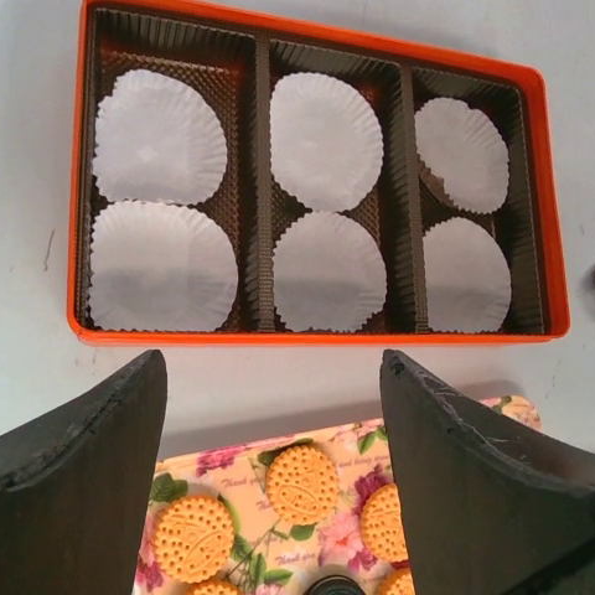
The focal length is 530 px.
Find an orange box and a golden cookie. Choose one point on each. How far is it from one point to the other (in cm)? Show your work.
Orange box: pixel (226, 48), depth ≈ 34.3 cm
Golden cookie: pixel (192, 538), depth ≈ 30.7 cm
Difference across the image ≈ 30.1 cm
Depth difference = 34.3 − 30.7 = 3.6 cm
Distance = √(difference across the image² + depth difference²) = √(30.1² + 3.6²) = 30.3 cm
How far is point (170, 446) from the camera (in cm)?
32.5
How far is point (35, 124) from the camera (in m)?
0.33
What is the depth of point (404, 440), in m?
0.12
